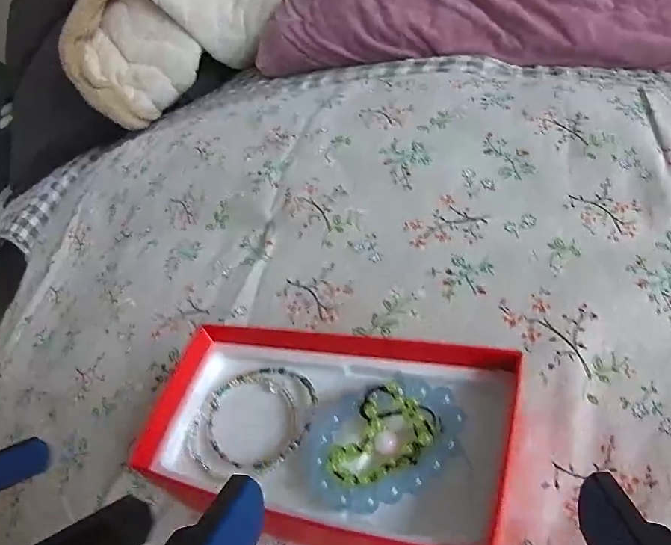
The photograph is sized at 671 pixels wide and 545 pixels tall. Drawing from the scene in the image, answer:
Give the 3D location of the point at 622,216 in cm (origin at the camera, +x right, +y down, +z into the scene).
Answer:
(19.7, -4.7, 27.7)

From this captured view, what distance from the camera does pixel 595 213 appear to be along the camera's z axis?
11.25 inches

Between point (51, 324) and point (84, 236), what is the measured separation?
146 mm

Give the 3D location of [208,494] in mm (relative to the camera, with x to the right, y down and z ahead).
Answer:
(-60, 94, 181)

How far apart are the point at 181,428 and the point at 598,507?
211 millimetres

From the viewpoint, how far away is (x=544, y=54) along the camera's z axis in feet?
1.54

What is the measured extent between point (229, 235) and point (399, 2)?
380mm

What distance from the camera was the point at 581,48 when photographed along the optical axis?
445 millimetres

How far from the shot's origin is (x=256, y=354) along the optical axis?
0.817ft

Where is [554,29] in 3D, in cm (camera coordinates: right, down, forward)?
(24.0, -30.6, 45.4)

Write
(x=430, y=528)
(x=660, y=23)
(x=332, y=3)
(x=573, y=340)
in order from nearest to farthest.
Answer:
(x=430, y=528)
(x=573, y=340)
(x=660, y=23)
(x=332, y=3)

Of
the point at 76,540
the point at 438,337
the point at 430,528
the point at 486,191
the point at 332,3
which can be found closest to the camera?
the point at 76,540

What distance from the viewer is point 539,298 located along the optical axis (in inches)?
9.98

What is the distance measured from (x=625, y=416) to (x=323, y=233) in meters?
0.25

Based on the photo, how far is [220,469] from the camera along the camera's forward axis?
208 millimetres

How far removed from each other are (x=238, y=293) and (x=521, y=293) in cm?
20.2

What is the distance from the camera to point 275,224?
15.17 inches

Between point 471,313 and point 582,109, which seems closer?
point 471,313

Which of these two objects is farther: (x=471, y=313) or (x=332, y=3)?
(x=332, y=3)

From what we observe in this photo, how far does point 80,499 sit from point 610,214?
1.383 ft

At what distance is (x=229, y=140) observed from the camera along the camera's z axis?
488 millimetres

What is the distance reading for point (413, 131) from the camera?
0.38 meters

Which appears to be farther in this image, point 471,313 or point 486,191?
point 486,191
